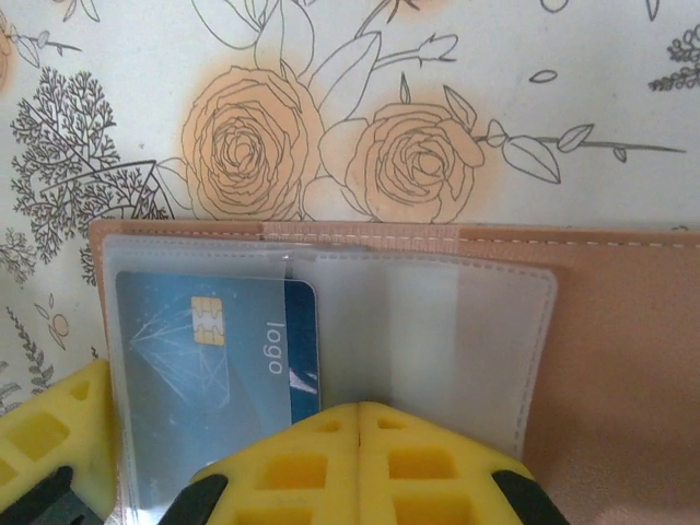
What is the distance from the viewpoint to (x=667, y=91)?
0.069m

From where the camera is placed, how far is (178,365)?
0.109 meters

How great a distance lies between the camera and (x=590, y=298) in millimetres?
77

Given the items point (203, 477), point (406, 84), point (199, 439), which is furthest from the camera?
point (199, 439)

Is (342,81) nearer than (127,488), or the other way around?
(342,81)

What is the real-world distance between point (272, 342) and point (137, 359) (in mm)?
42

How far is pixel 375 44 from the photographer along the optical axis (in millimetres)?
87

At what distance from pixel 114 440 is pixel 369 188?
100 millimetres

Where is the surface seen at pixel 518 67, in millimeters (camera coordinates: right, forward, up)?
(30, 77, 36)

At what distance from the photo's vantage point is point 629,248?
0.242ft

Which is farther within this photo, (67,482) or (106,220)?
(106,220)

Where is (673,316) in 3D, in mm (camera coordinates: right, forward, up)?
(55, 73, -9)

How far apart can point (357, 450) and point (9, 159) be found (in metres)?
0.146

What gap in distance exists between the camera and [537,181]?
3.09 inches

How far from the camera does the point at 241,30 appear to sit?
0.098 meters

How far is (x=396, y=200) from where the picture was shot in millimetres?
89

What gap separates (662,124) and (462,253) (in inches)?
1.55

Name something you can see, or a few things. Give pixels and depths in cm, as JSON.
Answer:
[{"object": "card holder", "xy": [623, 328], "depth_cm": 7.6}, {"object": "blue credit card", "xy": [197, 350], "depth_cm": 10.6}]
